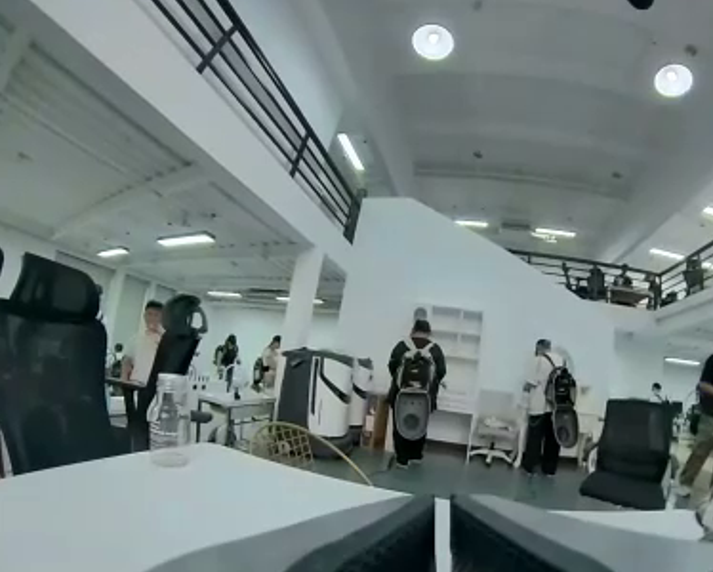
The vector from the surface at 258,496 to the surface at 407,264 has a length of 4.01m.
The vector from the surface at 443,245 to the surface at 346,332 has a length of 1.94m.
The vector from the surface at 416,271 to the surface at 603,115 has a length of 4.74m.
